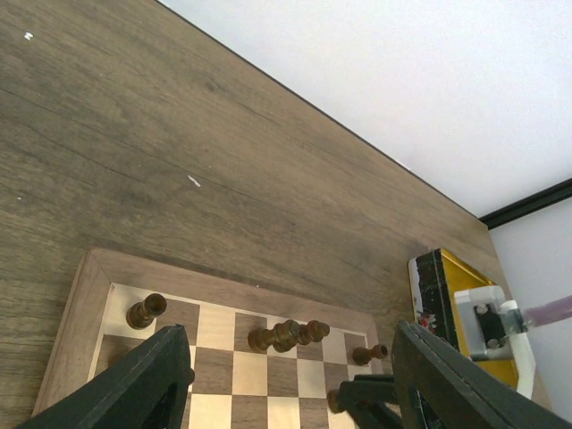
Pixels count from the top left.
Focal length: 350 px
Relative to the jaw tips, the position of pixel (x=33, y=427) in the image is lower.
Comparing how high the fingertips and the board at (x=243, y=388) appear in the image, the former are higher.
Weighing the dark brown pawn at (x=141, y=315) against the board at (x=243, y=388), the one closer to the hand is the dark brown pawn.
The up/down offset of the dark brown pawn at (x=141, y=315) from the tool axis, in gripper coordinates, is 0.073 m down.
